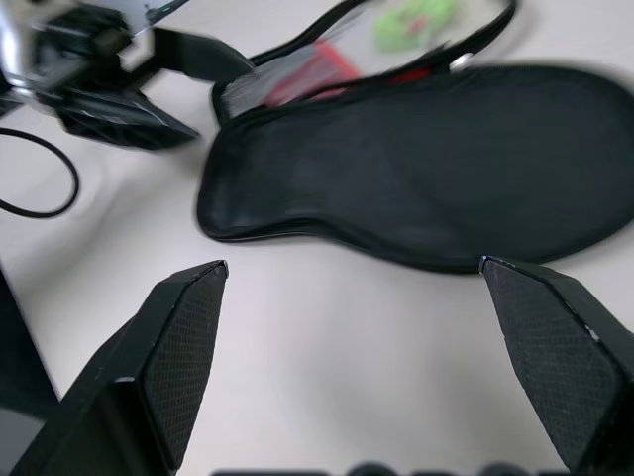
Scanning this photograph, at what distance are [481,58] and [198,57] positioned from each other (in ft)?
0.708

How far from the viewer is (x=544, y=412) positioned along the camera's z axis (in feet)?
0.246

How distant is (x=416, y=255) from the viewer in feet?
0.663

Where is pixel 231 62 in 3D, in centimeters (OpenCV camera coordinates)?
(-5.6, -12.1, 26.9)

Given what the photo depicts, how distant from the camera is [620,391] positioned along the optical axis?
0.189ft

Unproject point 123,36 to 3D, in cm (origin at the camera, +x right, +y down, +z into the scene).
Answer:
(-11.3, -12.1, 23.1)

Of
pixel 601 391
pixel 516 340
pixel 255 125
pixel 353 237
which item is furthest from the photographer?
pixel 255 125

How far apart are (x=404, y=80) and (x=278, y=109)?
102 mm

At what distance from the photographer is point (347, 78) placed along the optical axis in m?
0.331

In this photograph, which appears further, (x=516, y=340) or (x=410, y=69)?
(x=410, y=69)

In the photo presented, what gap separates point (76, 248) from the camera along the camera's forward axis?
0.310 metres

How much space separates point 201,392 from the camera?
0.083m

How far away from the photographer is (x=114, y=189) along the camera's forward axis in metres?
0.342

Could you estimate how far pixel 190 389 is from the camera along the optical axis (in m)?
0.076

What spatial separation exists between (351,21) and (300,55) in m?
0.072

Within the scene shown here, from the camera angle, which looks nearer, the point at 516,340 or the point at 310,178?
the point at 516,340

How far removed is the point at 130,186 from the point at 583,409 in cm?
34.9

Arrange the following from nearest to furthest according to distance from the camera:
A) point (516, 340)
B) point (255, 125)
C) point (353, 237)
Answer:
point (516, 340)
point (353, 237)
point (255, 125)

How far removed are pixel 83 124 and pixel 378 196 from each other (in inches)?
7.29

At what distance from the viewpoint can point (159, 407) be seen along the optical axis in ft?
0.207

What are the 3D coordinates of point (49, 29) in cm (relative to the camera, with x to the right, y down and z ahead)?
(-14.9, -11.8, 21.8)

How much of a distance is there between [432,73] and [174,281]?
27.9 centimetres
